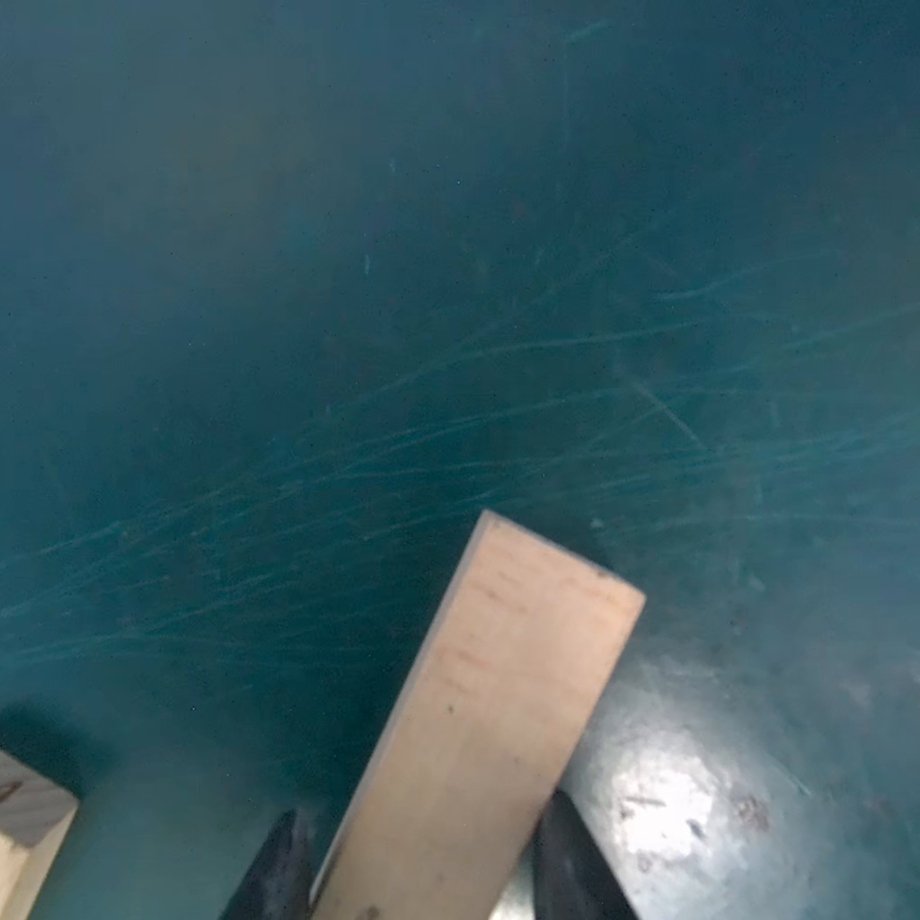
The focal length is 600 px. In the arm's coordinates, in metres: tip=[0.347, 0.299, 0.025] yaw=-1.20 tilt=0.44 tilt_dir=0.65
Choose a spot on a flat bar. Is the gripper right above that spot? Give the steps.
Flat bar: at (481, 729)
Where the gripper would land: (387, 841)
Error right in the picture: about 0.014 m
Error up in the picture: about 0.019 m
Picture right, in the arm's axes = (cos(yaw), sin(yaw)) = (cos(-1.20), sin(-1.20)) = (0.362, -0.932)
Picture up, in the arm's axes = (-sin(yaw), cos(yaw)) = (0.932, 0.362)
Move = error right * picture right + error up * picture up = 0.014 * (0.362, -0.932) + 0.019 * (0.932, 0.362) = (0.023, -0.006) m
Target = tip + move = (0.347, 0.299) + (0.023, -0.006) = (0.370, 0.293) m
Length of the move = sqrt(0.023^2 + (-0.006)^2) = 0.024 m
Lined up (within 0.02 m)? 0.024 >= 0.02, so no
